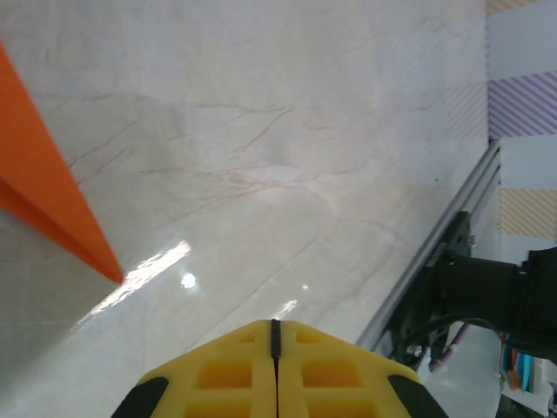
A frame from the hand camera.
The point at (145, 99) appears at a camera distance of 11.1 cm.
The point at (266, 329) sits 8.3 cm from the camera.
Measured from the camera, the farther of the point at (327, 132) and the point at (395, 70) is the point at (395, 70).
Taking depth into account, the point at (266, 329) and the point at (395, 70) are 22.4 cm apart.
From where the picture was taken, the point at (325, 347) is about 7.4 cm away.
